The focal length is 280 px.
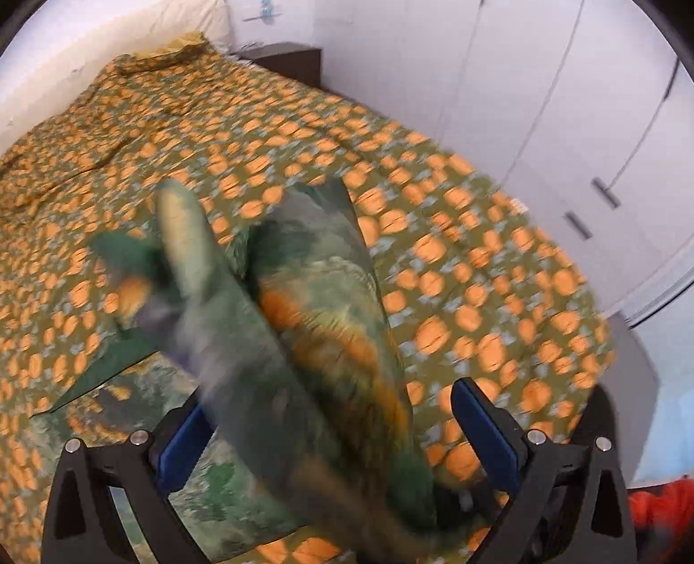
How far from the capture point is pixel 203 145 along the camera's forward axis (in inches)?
20.51

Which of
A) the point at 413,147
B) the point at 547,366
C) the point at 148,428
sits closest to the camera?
the point at 148,428

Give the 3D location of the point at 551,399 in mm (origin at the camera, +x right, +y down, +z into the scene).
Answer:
(285, 158, 278)

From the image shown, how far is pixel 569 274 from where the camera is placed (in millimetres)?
383

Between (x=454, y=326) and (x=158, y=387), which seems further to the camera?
(x=454, y=326)

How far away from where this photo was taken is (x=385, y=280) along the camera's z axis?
379 millimetres

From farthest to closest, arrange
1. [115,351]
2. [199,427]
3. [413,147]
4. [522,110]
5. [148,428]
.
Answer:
[522,110], [413,147], [115,351], [148,428], [199,427]

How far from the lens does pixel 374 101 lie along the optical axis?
4.512 feet

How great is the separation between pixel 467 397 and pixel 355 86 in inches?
71.45

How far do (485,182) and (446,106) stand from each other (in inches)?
34.69

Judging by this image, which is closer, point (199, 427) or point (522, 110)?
point (199, 427)

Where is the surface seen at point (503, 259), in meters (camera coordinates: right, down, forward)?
(0.260, -0.039, 0.406)

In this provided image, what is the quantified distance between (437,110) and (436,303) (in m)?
1.186

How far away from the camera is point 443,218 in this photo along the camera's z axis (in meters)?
0.439

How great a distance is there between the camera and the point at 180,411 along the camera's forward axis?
7.5 centimetres

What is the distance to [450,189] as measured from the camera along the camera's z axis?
0.462m

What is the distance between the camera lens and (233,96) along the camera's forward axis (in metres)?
0.684

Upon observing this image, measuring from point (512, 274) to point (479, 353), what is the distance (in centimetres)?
16.0

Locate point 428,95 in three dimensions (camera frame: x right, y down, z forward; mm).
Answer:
(405, -917, 1086)

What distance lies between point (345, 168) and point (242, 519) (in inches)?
21.36

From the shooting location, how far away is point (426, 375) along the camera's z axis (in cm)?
30.9

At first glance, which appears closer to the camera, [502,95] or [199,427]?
[199,427]

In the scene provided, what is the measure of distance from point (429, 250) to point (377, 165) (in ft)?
0.645
